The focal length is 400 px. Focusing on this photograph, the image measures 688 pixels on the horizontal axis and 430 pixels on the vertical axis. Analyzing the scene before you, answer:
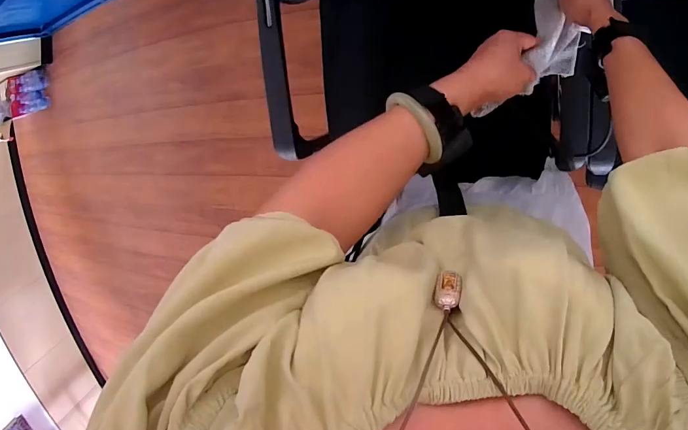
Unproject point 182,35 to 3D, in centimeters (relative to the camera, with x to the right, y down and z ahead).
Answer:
(-66.3, -69.1, 138.3)

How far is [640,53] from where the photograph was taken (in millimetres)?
292

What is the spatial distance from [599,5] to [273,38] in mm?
530

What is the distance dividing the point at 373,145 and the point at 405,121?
3.7cm

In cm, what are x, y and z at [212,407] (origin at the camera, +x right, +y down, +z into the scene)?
(-6.6, 9.2, 17.1)

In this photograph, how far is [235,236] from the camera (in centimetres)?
25.4

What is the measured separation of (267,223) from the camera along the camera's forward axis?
0.267 meters

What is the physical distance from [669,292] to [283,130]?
66.3cm

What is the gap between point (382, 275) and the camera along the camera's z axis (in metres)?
0.229

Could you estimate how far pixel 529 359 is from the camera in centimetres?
17.4

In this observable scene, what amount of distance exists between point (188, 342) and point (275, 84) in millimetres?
597

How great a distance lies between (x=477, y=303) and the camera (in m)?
0.215

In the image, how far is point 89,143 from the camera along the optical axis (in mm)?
1711

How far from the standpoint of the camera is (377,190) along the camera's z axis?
34.6cm

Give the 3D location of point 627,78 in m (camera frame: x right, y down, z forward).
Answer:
(0.265, -0.131, 0.296)

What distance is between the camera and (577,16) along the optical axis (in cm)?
38.2

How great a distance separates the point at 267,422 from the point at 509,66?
1.207 feet
